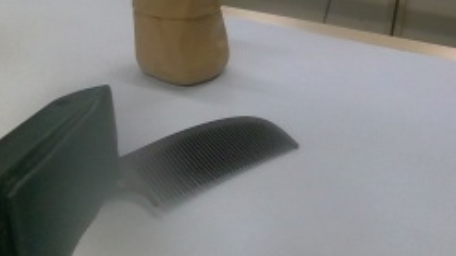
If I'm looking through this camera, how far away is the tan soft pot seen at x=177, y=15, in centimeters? roughly 32.0 centimeters
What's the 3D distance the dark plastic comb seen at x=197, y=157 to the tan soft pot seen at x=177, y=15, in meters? roughly 0.125 meters
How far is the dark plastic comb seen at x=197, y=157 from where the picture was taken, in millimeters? roughly 247 millimeters
